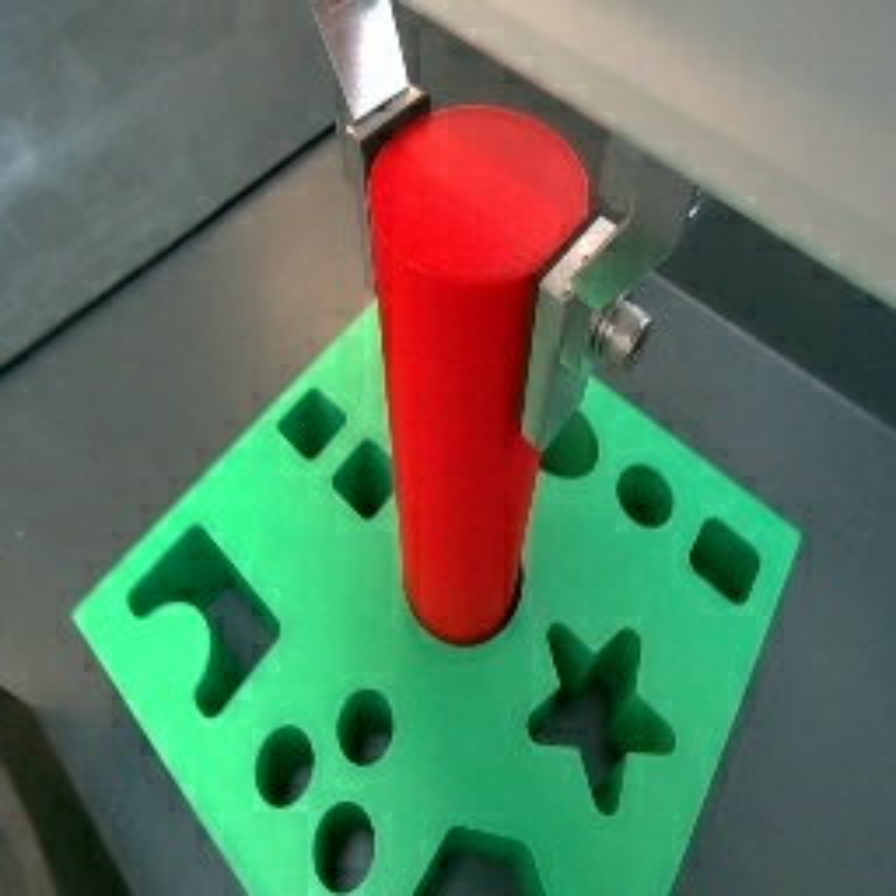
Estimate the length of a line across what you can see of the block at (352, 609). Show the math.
Real size ~ 24.9 cm
Opposite edges: (147, 532), (723, 750)
Apparent size = sqrt((723 - 147)**2 + (750 - 532)**2) = 616 px
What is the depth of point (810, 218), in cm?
6.7
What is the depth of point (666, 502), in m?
0.26
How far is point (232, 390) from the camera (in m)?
0.34
